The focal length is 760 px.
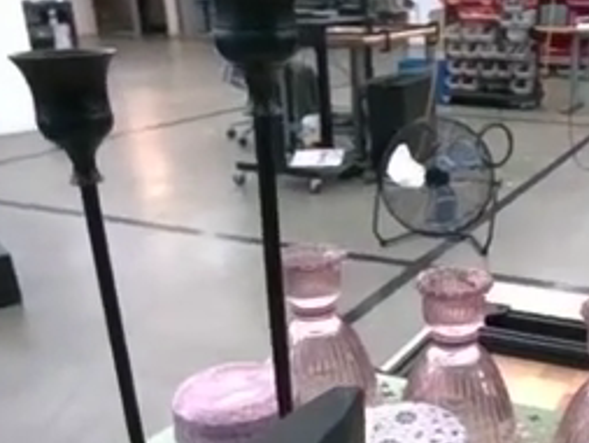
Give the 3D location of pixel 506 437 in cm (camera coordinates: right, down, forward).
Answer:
(10.5, 10.8, 36.0)

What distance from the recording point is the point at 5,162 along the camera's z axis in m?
5.343

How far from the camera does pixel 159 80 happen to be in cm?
653.5

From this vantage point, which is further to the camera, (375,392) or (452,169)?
(452,169)

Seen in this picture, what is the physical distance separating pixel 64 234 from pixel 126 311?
1.026 metres

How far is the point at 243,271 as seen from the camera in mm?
3382

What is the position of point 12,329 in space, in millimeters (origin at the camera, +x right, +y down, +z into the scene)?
(-999, 408, 3060)

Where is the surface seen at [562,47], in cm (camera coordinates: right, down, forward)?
(198.7, -131.0, 545.1)

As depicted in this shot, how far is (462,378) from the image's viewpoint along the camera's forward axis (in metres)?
0.360

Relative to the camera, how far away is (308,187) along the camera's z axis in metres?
4.420

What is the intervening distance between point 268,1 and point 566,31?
17.414ft

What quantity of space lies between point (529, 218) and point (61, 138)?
3662 mm

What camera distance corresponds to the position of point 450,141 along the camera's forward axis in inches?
137.14

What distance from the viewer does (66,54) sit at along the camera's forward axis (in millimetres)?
272

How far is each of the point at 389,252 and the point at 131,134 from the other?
2804mm

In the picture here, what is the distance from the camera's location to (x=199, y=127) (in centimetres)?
573.0

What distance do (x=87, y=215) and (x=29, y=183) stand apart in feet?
15.638

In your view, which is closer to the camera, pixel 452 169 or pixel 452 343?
pixel 452 343

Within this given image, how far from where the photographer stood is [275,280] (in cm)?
25.6

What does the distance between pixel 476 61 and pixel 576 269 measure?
2430 mm

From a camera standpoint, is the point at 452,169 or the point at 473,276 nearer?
the point at 473,276
